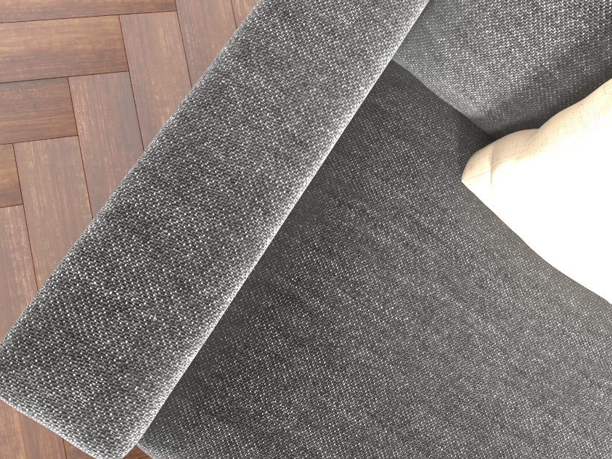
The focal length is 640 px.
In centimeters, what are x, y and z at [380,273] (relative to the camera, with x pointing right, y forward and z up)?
(13, 115, -8)

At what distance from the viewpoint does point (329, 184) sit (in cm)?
117

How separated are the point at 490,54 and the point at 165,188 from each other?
62cm

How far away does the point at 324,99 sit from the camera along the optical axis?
2.88ft

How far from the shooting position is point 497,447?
116cm

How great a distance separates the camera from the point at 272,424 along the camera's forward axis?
1061 millimetres

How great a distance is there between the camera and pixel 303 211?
1152 millimetres

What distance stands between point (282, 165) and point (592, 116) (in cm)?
48

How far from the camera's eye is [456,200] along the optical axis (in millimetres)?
1220

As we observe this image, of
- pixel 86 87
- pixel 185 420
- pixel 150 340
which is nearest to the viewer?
pixel 150 340

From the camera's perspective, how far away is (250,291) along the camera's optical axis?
3.61ft

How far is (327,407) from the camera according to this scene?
108cm

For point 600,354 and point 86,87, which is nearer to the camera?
point 600,354

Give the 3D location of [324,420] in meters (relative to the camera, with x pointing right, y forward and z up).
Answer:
(0.03, 1.08, -0.32)

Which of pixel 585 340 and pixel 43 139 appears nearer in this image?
pixel 585 340

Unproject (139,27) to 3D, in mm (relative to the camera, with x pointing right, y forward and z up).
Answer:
(-385, 1480, 464)

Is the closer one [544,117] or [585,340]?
[544,117]

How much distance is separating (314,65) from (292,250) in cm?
36

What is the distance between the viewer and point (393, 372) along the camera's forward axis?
3.70 ft

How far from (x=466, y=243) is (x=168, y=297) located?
638mm

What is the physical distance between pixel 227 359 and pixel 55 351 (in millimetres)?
377

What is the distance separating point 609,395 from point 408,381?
426mm

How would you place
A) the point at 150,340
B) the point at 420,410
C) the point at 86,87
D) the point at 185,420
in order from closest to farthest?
the point at 150,340 → the point at 185,420 → the point at 420,410 → the point at 86,87
